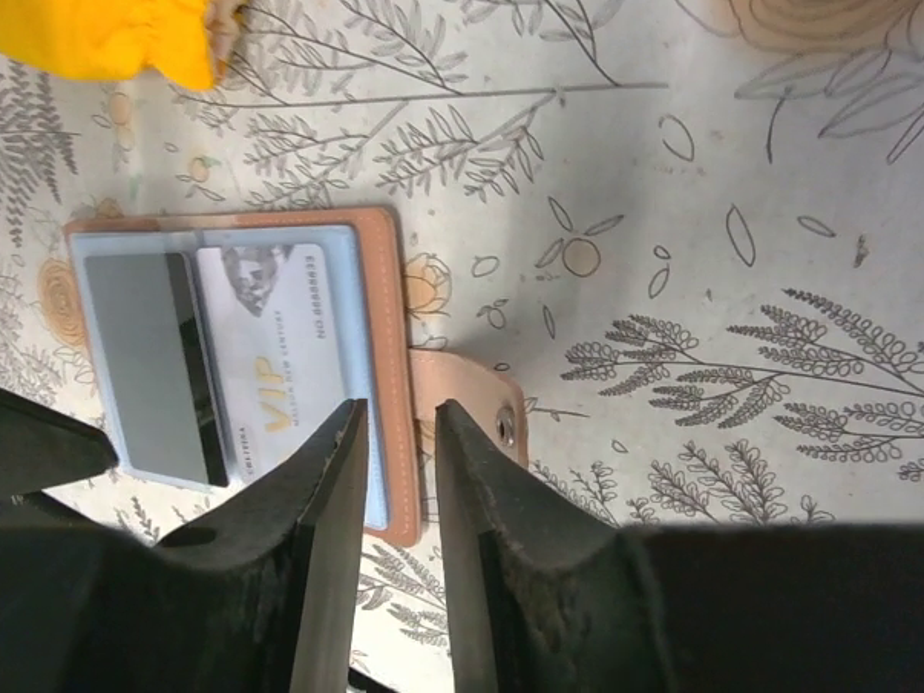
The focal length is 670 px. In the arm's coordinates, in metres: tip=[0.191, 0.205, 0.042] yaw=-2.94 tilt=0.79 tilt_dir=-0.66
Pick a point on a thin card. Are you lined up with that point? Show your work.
Thin card: at (268, 305)
Spot straight below the gripper: (481, 362)
Error right in the image: about -0.070 m
Error up in the image: about 0.009 m
Image right, in the arm's axes = (cos(yaw), sin(yaw)) = (cos(-2.94), sin(-2.94)) = (-0.980, -0.200)
Image up, in the arm's axes = (-sin(yaw), cos(yaw)) = (0.200, -0.980)
Move = error right * image right + error up * image up = -0.070 * (-0.980, -0.200) + 0.009 * (0.200, -0.980) = (0.070, 0.005) m
Target = tip + move = (0.191, 0.205) + (0.070, 0.005) = (0.261, 0.210) m
Distance to move = sqrt(0.070^2 + 0.005^2) = 0.070 m
Lined up (within 0.02 m)? 0.070 >= 0.02, so no
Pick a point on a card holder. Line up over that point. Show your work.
Card holder: at (443, 377)
Spot straight below the gripper: (481, 362)
Error right in the image: about -0.012 m
Error up in the image: about -0.007 m
Image right, in the arm's axes = (cos(yaw), sin(yaw)) = (cos(-2.94), sin(-2.94)) = (-0.980, -0.200)
Image up, in the arm's axes = (-sin(yaw), cos(yaw)) = (0.200, -0.980)
Move = error right * image right + error up * image up = -0.012 * (-0.980, -0.200) + (-0.007) * (0.200, -0.980) = (0.010, 0.009) m
Target = tip + move = (0.191, 0.205) + (0.010, 0.009) = (0.201, 0.214) m
Distance to move = sqrt(0.010^2 + 0.009^2) = 0.013 m
Already lined up (within 0.02 m)? 0.013 < 0.02, so yes
